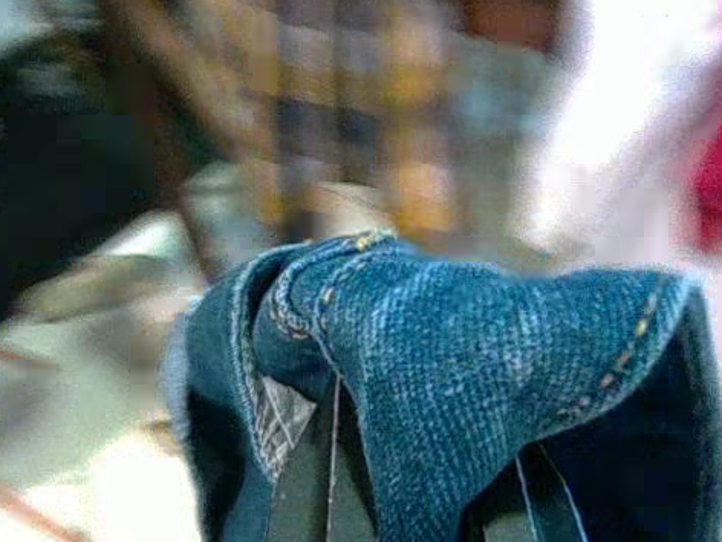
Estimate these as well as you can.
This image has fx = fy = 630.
Operator: Figure out whether pixel (696, 476) or pixel (392, 198) is nearer the camera.
1) pixel (696, 476) 2) pixel (392, 198)
Robot: 1
Operator: 73 cm: is pixel (624, 35) farther than that from the camera?
1) No 2) Yes
Robot: 1
Operator: Please tell me the depth of pixel (708, 57) as seen from the camera.
1) 35.5 cm 2) 74.4 cm
Robot: 1
Operator: Distance, pixel (696, 476) to pixel (626, 250)?
1) 89.2 cm 2) 184.5 cm 3) 43.1 cm
Robot: 3
Operator: what's the real distance pixel (708, 57) to pixel (409, 58)
1) 23.5 cm 2) 43.8 cm
Robot: 1
Operator: How far into the scene is pixel (626, 250), counting from the camera?
1) 26.0 cm 2) 48.1 cm
Robot: 2
